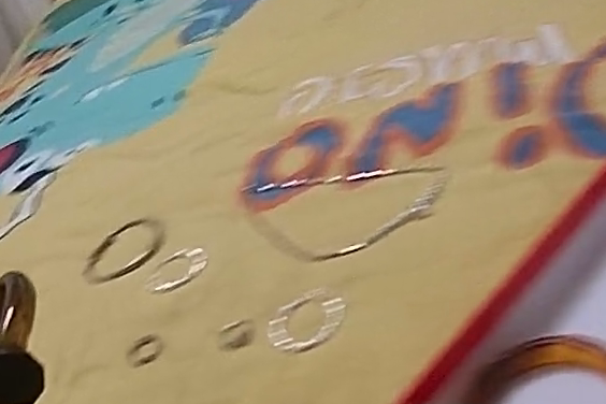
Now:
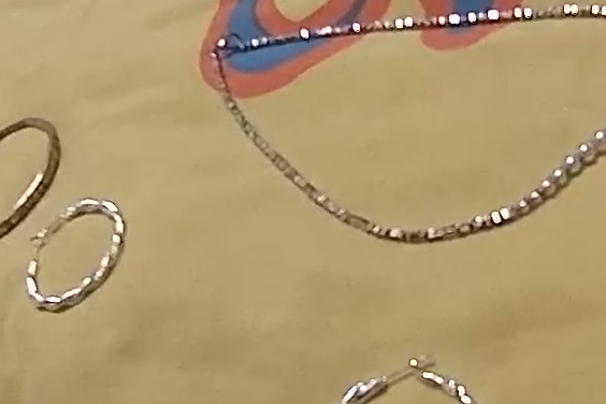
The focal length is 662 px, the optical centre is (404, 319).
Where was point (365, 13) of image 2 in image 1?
[318, 174]
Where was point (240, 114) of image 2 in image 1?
[258, 216]
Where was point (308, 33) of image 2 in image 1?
[291, 183]
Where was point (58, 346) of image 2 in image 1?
[168, 304]
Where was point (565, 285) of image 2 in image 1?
[375, 266]
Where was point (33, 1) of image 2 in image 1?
[133, 156]
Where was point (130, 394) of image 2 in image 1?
[202, 316]
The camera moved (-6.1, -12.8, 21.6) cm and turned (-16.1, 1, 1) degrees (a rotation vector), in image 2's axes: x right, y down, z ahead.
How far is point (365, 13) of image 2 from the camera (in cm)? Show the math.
Same point in image 1: (318, 174)
Lens distortion: too large to triangulate
Depth ~ 21.4 cm
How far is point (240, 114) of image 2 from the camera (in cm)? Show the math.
Same point in image 1: (258, 216)
Lens distortion: too large to triangulate
Depth ~ 20.3 cm
